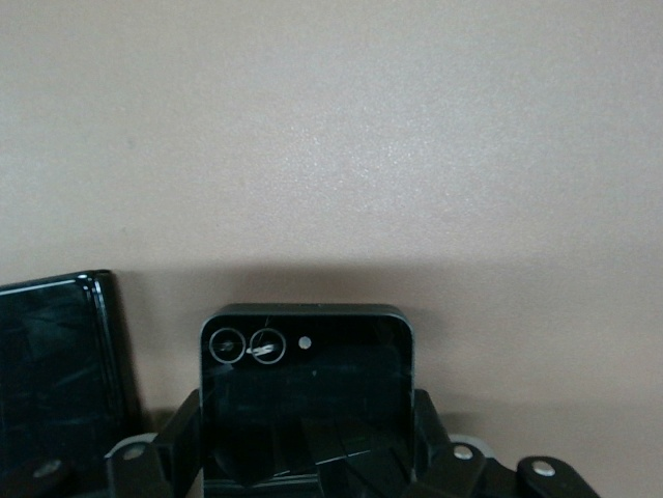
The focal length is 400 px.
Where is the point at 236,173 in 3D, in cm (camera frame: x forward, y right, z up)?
(14.2, -3.5, 2.8)

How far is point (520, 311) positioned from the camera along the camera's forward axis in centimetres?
14.2

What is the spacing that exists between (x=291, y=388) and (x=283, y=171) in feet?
0.240

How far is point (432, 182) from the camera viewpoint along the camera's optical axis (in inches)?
5.49

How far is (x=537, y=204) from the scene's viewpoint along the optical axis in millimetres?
139

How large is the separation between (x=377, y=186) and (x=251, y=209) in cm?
4.5

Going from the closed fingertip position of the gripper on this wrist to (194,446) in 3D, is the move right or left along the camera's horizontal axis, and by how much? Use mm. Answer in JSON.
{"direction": "left", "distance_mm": 37}

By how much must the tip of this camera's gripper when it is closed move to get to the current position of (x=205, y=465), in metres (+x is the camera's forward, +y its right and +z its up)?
(-0.033, -0.032, -0.007)

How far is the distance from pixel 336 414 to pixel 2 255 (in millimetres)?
135

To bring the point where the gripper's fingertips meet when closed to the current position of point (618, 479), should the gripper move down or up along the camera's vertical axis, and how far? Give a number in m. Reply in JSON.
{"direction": "down", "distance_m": 0.021}

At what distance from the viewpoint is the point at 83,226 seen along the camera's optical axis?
145 millimetres

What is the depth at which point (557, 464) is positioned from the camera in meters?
0.100

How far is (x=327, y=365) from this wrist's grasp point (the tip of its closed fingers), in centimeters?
4.4

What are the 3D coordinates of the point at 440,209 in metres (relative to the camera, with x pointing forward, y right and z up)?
(0.140, 0.037, 0.016)

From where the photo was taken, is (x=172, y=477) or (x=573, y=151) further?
(x=573, y=151)

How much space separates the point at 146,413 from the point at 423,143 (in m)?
0.142

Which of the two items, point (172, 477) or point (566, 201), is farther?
point (566, 201)

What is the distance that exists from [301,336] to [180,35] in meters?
0.111

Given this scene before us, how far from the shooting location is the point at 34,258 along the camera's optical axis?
0.147 meters

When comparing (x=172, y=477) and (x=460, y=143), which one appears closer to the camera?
(x=172, y=477)

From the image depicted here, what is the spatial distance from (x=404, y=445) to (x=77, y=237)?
137mm

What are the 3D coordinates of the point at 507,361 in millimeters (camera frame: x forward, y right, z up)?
(144, 62, -39)

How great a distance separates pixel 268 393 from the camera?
130 mm

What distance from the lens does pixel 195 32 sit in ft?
0.453

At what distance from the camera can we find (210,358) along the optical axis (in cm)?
12.9
